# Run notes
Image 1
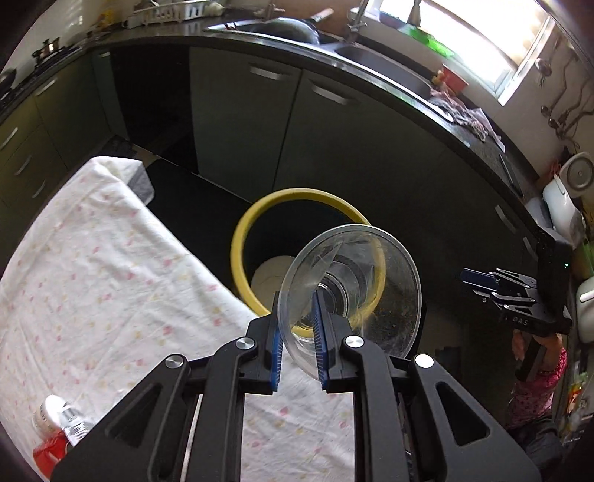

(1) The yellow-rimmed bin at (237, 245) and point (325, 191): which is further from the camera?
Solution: Point (325, 191)
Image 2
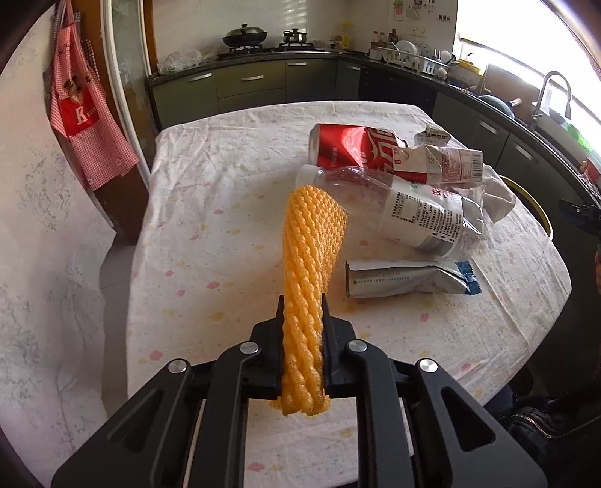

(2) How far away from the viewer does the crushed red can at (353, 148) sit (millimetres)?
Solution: 221 mm
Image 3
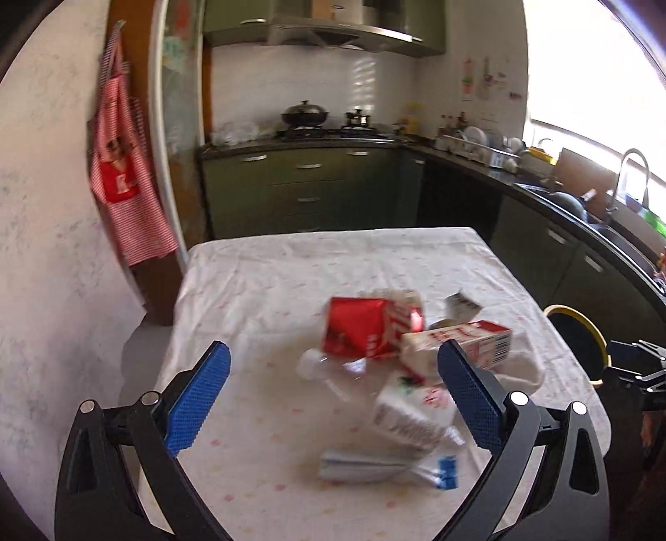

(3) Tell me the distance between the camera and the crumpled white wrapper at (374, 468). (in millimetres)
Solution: 160 mm
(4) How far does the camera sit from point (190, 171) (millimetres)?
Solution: 1111 mm
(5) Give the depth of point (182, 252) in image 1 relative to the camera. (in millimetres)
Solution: 233 mm
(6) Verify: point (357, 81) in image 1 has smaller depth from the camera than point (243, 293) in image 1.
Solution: No
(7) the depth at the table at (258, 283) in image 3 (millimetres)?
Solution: 397 mm
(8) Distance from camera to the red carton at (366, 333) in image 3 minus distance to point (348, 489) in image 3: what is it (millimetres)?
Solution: 90 mm
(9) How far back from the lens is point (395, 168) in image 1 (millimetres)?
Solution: 559 mm
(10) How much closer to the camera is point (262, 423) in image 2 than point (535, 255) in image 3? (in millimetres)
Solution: 636 mm
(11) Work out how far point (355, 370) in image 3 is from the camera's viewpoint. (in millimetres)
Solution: 268 mm
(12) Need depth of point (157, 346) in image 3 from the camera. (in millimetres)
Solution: 1042 mm
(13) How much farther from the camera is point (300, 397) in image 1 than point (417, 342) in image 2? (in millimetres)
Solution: 48 mm
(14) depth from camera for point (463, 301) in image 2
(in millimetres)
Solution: 165 mm
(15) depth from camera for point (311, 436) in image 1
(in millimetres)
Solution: 175 mm
